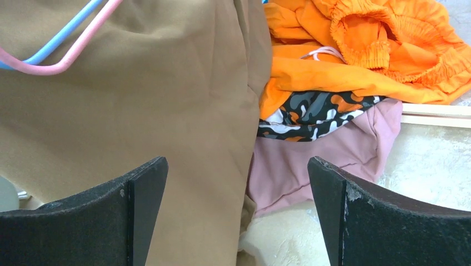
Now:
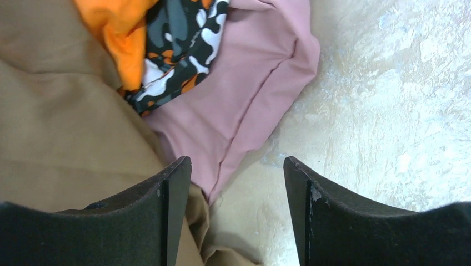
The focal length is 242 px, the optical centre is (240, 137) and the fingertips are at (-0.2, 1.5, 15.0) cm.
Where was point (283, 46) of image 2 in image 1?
[362, 156]
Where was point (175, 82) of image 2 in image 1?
[293, 133]
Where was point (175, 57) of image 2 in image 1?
[301, 120]
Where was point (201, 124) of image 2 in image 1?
[283, 164]
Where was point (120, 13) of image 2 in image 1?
[294, 82]
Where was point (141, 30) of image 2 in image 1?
[289, 94]
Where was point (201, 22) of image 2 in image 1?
[329, 115]
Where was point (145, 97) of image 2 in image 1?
[267, 128]
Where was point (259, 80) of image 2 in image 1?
[339, 164]
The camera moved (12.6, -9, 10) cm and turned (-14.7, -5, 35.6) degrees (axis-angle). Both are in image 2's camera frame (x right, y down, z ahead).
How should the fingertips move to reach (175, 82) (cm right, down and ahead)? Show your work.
In image 1: (293, 133)
Lens distortion: small
With the camera's turn undone = (293, 133) rotated by (14.7, 5, -35.6) degrees = (285, 33)
Disparity in x = 285 − 175 = 110 px
Pixels from centre = 285 − 240 = 45 px
Depth = (focal length × move right − pixels from centre × move ahead) ÷ disparity = (242 × 12.6 − 45 × 10) ÷ 110 = (3049.2 − 450) ÷ 110 = 2599.2 ÷ 110 = 23.6 cm
Right of the camera = (x − centre x) × depth ÷ focal length = (175 − 240) × 23.6 ÷ 242 = -6.3 cm
Down from the camera = (y − centre y) × depth ÷ focal length = (82 − 137) × 23.6 ÷ 242 = -5.4 cm
From the fingertips = (right, down, depth) − fingertips = (-6.3, -5.4, 23.6) − (-0.2, 1.5, 15.0) = (-6.1, -6.9, 8.6) cm
Between the fingers? no
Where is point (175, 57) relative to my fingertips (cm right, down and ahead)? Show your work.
In image 1: (301, 120)
Lens distortion: small
With the camera's turn undone = (301, 120) rotated by (14.7, 5, -35.6) degrees = (284, 15)
Disparity in x = 284 − 175 = 109 px
Pixels from centre = 284 − 240 = 44 px
Depth = (focal length × move right − pixels from centre × move ahead) ÷ disparity = (242 × 12.6 − 44 × 10) ÷ 109 = (3049.2 − 440) ÷ 109 = 2609.2 ÷ 109 = 23.9 cm
Right of the camera = (x − centre x) × depth ÷ focal length = (175 − 240) × 23.9 ÷ 242 = -6.4 cm
Down from the camera = (y − centre y) × depth ÷ focal length = (57 − 137) × 23.9 ÷ 242 = -7.9 cm
From the fingertips = (right, down, depth) − fingertips = (-6.4, -7.9, 23.9) − (-0.2, 1.5, 15.0) = (-6.2, -9.4, 8.9) cm
Between the fingers? no
